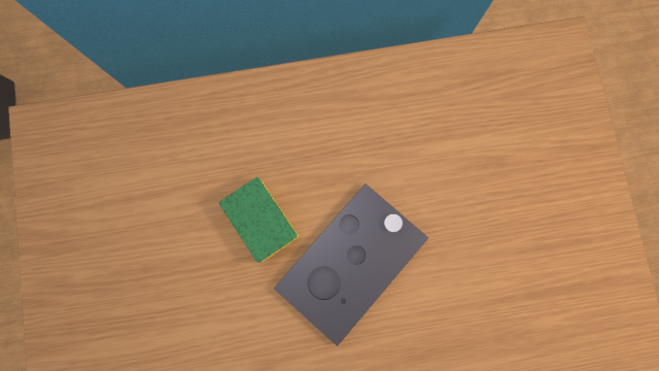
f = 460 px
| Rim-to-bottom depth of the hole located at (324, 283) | 0.5 inches |
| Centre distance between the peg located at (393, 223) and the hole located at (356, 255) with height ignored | 2.6 inches |
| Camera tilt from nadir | 8° |
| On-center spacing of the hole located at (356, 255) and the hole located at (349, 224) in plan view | 1.7 inches |
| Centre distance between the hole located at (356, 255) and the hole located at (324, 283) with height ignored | 2.3 inches |
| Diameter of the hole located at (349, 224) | 1.1 inches |
